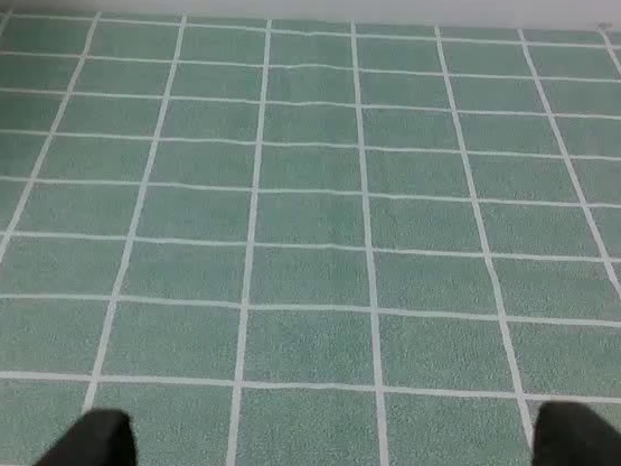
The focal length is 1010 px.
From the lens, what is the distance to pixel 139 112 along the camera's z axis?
0.485 m

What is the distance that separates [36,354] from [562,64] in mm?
336

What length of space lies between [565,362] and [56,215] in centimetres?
20.7

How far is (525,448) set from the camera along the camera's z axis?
0.325 m

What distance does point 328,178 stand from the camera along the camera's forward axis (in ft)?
1.464

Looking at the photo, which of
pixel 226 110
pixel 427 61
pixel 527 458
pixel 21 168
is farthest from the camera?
pixel 427 61

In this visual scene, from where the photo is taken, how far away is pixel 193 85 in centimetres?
51.2

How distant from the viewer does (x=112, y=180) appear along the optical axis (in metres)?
0.436

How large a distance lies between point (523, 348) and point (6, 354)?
180mm

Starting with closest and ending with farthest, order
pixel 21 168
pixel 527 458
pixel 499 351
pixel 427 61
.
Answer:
pixel 527 458 → pixel 499 351 → pixel 21 168 → pixel 427 61

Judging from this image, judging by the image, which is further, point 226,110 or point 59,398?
point 226,110

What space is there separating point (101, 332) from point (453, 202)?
16.4cm

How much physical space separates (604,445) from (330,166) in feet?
1.174

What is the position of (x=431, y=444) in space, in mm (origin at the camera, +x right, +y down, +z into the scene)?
(38, 67, 323)

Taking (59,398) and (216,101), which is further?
(216,101)

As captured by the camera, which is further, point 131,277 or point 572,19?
point 572,19

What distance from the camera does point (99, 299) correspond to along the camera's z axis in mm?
372

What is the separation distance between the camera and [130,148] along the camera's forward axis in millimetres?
459

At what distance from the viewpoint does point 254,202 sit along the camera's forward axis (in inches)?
16.87

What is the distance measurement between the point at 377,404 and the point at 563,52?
0.300 m

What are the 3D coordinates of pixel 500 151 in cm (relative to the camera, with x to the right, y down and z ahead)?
(8.9, -3.8, 47.4)

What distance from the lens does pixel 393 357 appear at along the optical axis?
355 mm

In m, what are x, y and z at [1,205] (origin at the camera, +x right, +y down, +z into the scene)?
(-0.127, -0.011, 0.417)
